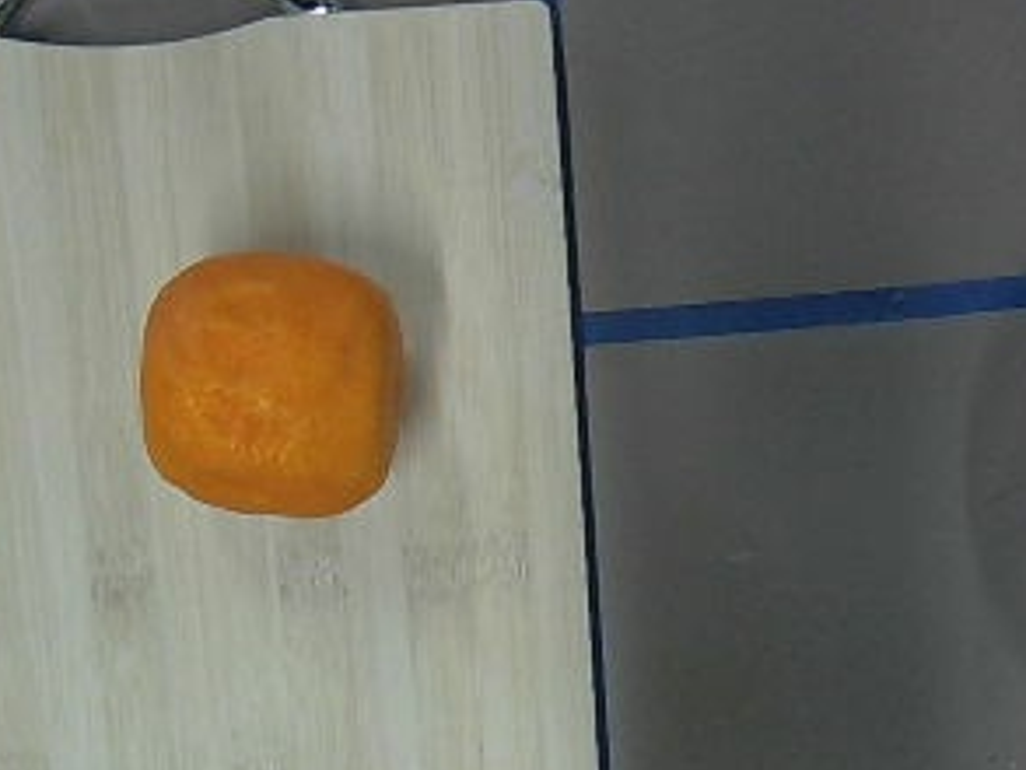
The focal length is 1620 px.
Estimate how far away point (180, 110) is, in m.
0.476
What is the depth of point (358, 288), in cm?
43.7
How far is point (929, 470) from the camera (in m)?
0.504
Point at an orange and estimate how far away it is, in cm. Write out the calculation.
Pixel: (274, 348)
Edges: (260, 513), (279, 255)
Size in the image = √((279 − 260)² + (513 − 255)²) = 259 px
Real size ≈ 6.9 cm
Depth = focal length × real size ÷ size in the image = 1620 × 6.9 ÷ 259 = 43.2 cm
